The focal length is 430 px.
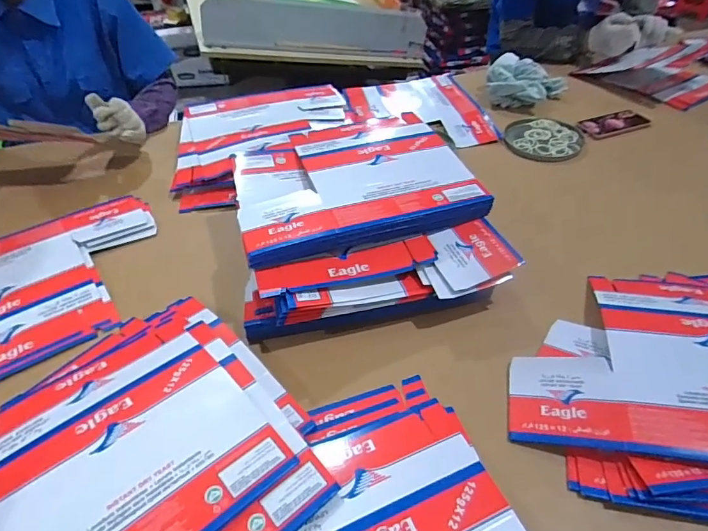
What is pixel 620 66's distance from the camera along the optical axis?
3.761ft

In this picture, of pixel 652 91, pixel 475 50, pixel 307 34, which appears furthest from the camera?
pixel 475 50

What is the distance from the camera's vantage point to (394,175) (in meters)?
0.647

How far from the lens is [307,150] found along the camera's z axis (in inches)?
27.83

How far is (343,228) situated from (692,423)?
0.439m

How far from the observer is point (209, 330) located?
57.4 cm

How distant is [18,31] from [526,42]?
4.024ft

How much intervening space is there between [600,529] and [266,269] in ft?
1.485

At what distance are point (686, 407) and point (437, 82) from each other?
0.916 m

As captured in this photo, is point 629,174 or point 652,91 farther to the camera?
point 652,91

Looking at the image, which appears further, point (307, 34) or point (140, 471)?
point (307, 34)

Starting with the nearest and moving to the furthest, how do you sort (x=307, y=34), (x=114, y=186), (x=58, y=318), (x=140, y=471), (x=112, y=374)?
1. (x=140, y=471)
2. (x=112, y=374)
3. (x=58, y=318)
4. (x=114, y=186)
5. (x=307, y=34)

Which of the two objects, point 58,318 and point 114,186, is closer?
point 58,318

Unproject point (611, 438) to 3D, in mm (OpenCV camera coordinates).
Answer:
(267, 178, 432)

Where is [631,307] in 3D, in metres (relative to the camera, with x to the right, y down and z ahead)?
(0.375, 0.057, 0.563)

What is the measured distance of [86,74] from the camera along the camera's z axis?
0.994 m

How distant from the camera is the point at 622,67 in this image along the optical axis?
113.7 centimetres

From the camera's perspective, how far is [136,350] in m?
0.558

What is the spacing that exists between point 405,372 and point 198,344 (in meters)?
0.258

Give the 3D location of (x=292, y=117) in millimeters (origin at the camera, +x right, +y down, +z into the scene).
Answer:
(-129, -315, 940)

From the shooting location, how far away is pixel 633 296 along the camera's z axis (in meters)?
0.578

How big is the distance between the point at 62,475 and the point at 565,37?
136.4cm

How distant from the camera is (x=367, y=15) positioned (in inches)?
77.64
